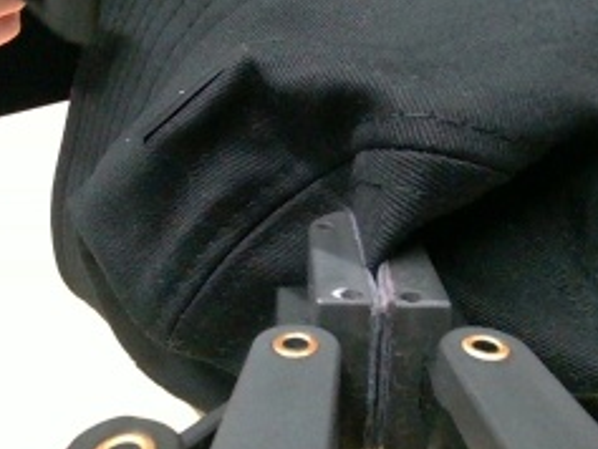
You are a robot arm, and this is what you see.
Q: Ranking pixel (x=538, y=137) and pixel (x=71, y=417) by distance from the camera, which comes out farther?
A: That would be pixel (x=71, y=417).
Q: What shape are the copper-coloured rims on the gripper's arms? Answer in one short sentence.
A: The copper-coloured rims are round, like rings.
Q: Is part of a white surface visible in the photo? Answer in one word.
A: Yes
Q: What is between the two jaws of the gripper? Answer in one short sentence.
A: A fold of black fabric is between the gripper's jaws.
